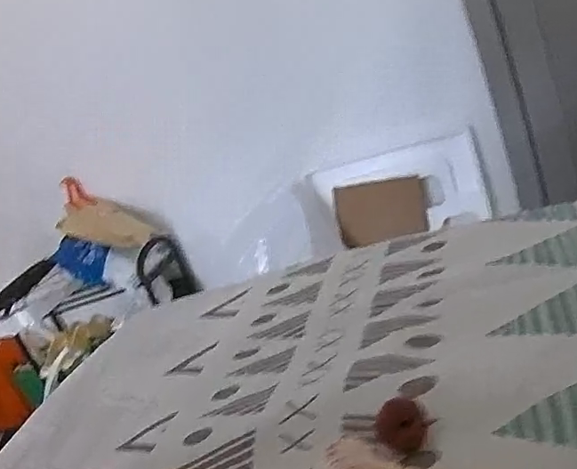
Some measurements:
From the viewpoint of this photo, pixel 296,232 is 168.4 centimetres away.
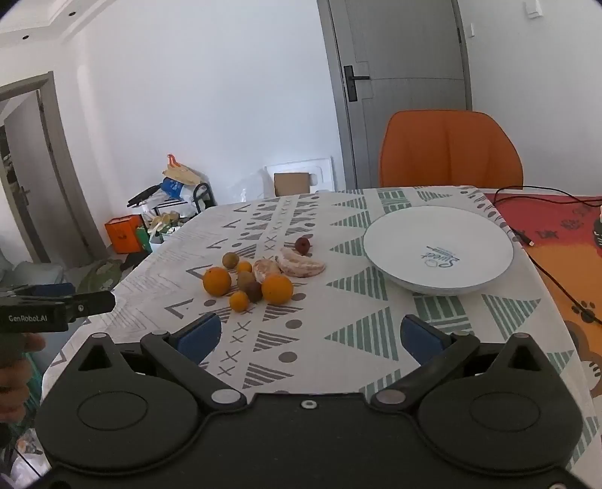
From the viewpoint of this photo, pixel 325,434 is 4.6 centimetres away.
